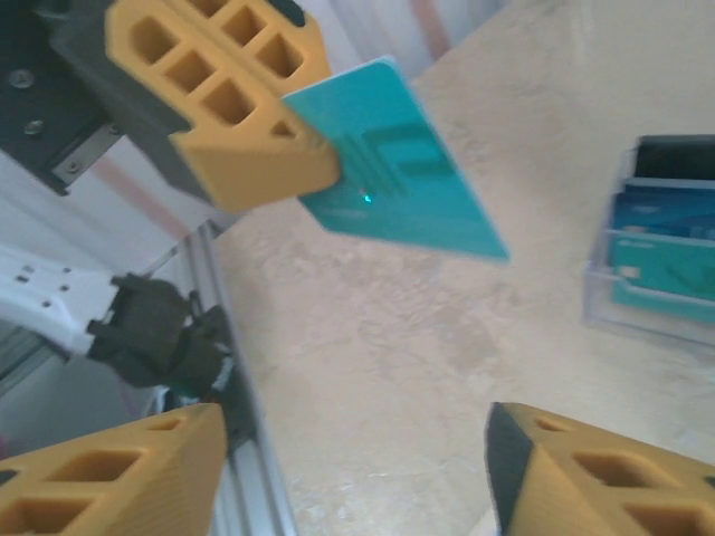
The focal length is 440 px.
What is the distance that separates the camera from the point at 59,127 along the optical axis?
13.4cm

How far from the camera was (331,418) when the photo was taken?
15.34 inches

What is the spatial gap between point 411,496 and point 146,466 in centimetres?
29.4

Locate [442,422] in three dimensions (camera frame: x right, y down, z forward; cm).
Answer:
(6.8, 12.1, 33.7)

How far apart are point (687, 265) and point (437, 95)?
1.377ft

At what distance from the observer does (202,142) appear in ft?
0.344

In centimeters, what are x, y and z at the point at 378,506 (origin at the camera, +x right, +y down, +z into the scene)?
(1.7, 17.9, 32.4)

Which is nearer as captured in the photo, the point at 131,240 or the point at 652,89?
the point at 652,89

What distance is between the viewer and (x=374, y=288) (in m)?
0.454

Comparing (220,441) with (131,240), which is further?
(131,240)

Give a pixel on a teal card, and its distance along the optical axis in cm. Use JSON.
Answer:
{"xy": [397, 168], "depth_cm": 10.3}

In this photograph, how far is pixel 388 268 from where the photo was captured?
0.461 m

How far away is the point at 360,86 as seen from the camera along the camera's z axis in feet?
0.284

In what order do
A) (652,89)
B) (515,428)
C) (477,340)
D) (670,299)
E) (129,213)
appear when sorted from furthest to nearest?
(129,213) > (652,89) > (477,340) > (670,299) > (515,428)

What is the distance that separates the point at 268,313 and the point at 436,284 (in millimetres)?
208

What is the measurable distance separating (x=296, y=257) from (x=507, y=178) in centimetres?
26.3

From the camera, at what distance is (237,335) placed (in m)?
0.521

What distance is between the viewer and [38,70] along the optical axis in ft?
0.390
